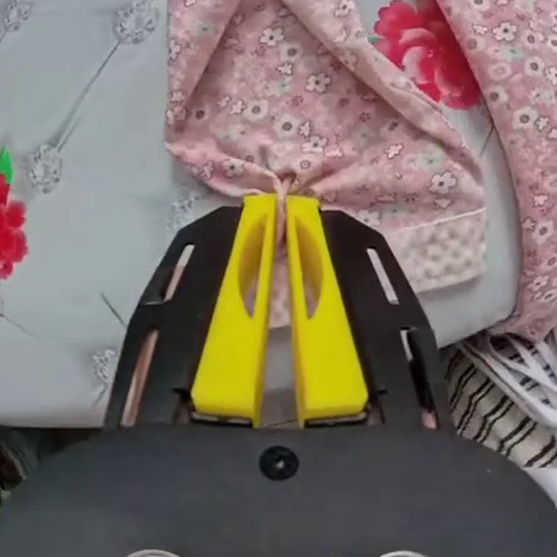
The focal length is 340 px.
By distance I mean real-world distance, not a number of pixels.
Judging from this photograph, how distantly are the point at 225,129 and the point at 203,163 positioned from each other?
0.074 ft

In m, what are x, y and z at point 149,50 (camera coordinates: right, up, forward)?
(-0.076, 0.126, 0.158)

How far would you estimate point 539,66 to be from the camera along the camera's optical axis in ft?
0.432

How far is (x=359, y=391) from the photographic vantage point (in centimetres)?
7.0

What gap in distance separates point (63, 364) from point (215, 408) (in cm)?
19.3

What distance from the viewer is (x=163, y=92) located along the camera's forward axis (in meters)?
0.163

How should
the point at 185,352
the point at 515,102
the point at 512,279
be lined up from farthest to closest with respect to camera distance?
the point at 512,279 → the point at 515,102 → the point at 185,352

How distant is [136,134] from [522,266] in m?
0.233

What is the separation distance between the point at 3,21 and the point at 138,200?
196mm

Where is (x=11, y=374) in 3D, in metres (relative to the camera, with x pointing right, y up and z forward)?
(-0.203, -0.086, 0.217)

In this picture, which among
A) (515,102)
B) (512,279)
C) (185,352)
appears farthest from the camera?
(512,279)

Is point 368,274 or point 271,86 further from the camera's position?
point 271,86

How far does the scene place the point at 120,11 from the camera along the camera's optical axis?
0.500ft

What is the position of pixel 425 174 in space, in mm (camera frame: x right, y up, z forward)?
(73, 49, 153)

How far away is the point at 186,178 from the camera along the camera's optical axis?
171 mm

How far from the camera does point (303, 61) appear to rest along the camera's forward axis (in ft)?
0.513

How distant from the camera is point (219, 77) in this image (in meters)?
0.161

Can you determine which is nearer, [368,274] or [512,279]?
[368,274]

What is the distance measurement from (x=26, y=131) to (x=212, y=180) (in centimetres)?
14.2

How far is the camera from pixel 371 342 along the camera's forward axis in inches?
3.03

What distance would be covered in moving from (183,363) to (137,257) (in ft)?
0.418

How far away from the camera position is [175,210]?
17.5 centimetres

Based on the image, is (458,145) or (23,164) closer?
(458,145)
